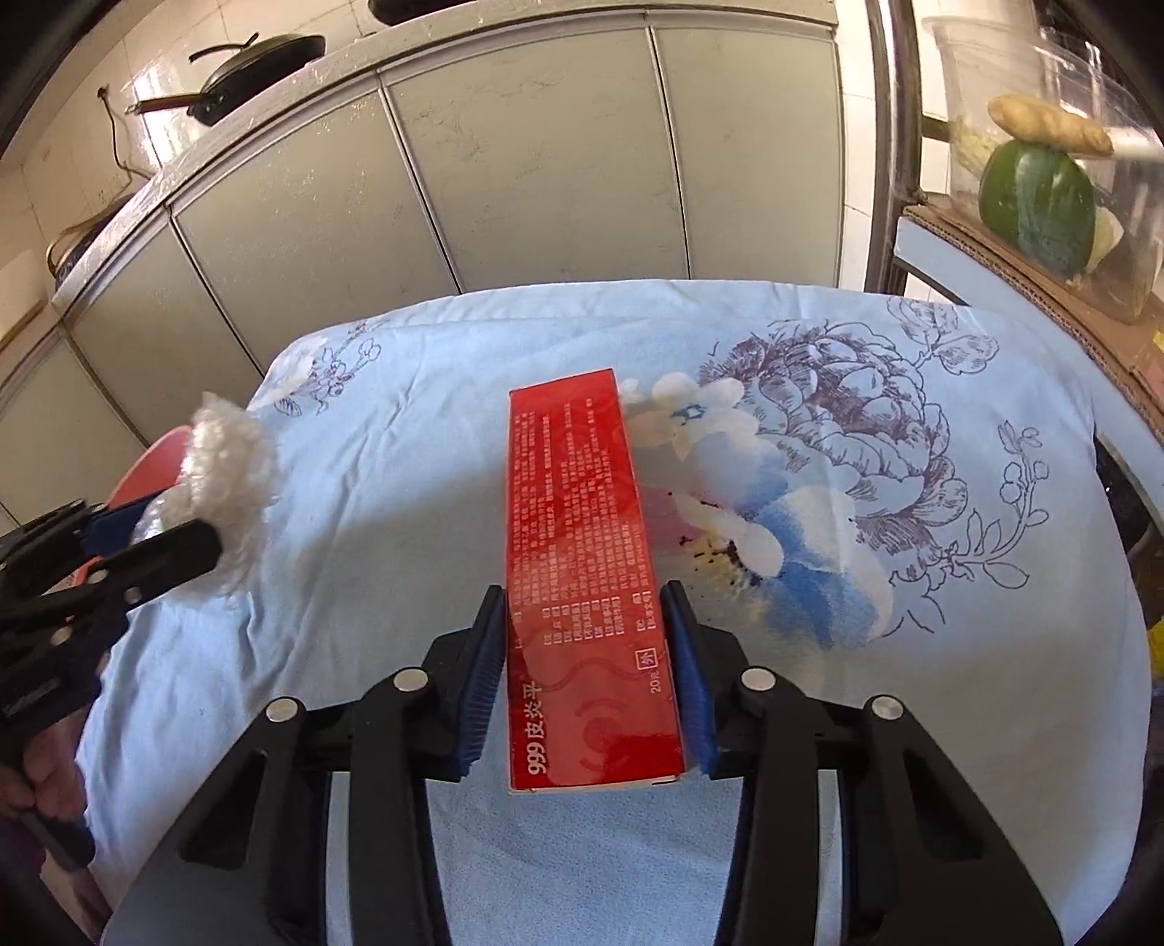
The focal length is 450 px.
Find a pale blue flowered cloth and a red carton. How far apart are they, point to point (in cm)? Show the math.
Pale blue flowered cloth: at (871, 490), depth ≈ 13.5 cm
Red carton: at (591, 698), depth ≈ 9.4 cm
Difference across the image ≈ 11.0 cm
Depth difference = 13.5 − 9.4 = 4.1 cm
Distance = √(difference across the image² + depth difference²) = √(11.0² + 4.1²) = 11.7 cm
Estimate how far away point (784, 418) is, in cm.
16.3
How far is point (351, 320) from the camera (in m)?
0.634
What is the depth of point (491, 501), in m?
0.167
